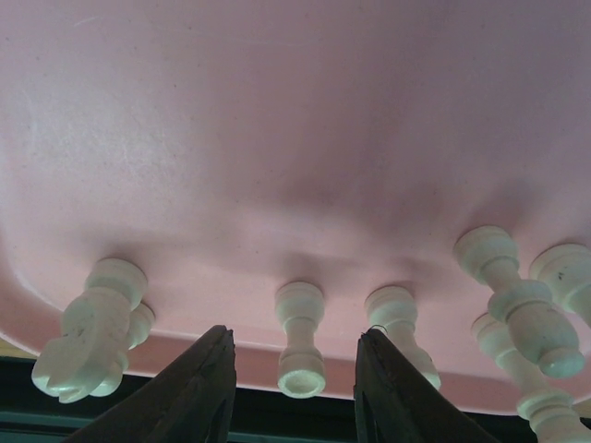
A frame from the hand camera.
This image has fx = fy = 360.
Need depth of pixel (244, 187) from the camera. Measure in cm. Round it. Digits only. 10
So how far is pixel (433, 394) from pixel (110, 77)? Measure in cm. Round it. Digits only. 9
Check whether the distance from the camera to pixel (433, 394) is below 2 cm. No.
